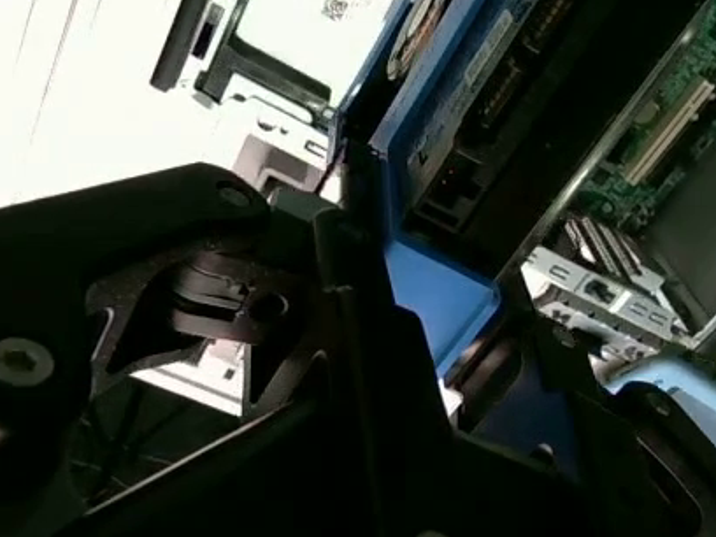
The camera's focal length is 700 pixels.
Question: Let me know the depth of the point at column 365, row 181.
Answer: 14.7 centimeters.

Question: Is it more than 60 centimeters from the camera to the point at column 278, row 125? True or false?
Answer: False.

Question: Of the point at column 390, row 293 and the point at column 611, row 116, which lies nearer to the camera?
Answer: The point at column 390, row 293.

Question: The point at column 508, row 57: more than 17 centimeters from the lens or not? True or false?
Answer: False.

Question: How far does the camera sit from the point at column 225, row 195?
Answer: 10.6 centimeters.

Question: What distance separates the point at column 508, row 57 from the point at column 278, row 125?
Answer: 22.5 centimeters.

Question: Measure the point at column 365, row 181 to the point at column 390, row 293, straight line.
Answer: 5.1 centimeters.

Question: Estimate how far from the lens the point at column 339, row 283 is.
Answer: 9.9 centimeters.

